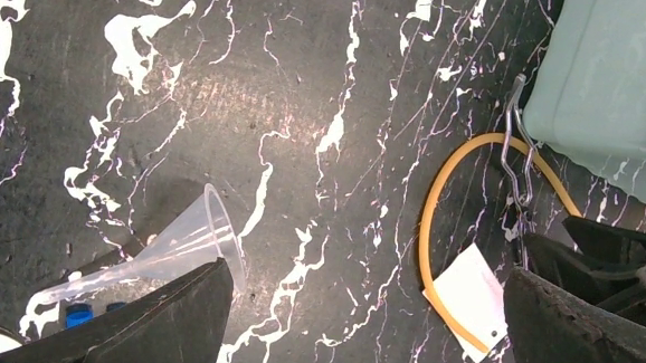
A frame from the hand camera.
By how much should the gripper move forward to bring its tips level with the white tag at [467, 283]? No need to be exact.
5 inches.
State whether the white tag at [467, 283] appears left or right of the gripper.
Right.
